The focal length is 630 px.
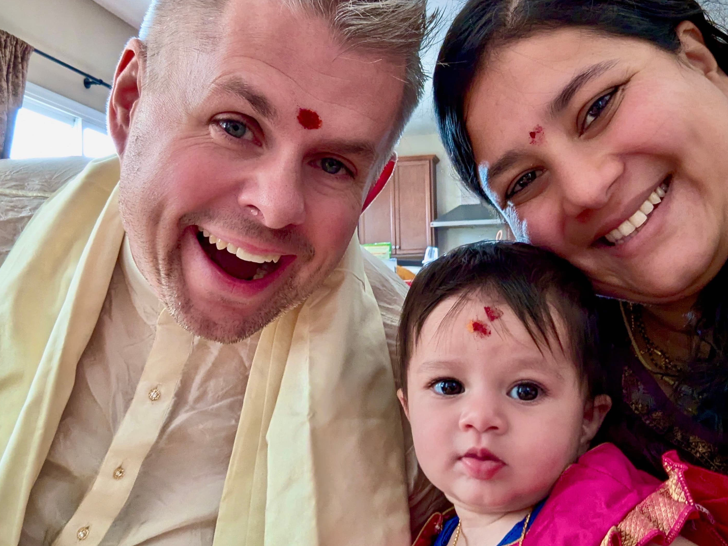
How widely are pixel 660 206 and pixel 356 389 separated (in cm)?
64

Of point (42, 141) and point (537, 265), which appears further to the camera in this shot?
point (42, 141)

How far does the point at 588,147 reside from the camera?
41.0 inches

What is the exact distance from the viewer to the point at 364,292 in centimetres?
143

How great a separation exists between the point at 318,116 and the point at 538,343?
0.55m

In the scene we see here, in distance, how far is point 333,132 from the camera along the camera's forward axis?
1.15m

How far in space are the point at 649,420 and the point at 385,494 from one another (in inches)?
20.0

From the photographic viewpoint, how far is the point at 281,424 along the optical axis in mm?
1161

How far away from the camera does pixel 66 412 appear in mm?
1253

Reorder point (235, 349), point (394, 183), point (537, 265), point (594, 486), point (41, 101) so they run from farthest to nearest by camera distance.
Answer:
point (394, 183), point (41, 101), point (235, 349), point (537, 265), point (594, 486)

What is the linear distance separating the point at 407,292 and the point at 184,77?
2.18ft

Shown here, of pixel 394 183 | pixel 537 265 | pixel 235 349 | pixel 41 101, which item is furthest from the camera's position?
pixel 394 183

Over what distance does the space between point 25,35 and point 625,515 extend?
5.67 meters

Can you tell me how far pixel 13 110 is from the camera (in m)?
4.85

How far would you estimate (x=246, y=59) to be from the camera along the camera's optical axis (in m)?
1.11

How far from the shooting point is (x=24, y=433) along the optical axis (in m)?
1.13

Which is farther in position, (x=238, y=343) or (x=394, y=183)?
(x=394, y=183)

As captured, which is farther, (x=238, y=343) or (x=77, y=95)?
(x=77, y=95)

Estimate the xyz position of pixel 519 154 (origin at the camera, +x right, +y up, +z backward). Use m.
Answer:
(0.27, 0.21, -1.09)

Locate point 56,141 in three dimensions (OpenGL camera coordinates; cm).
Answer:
(-270, 116, -561)

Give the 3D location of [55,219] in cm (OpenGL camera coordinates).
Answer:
(-68, 12, -141)

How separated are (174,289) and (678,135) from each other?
91 centimetres

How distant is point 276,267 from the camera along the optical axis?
1232 millimetres
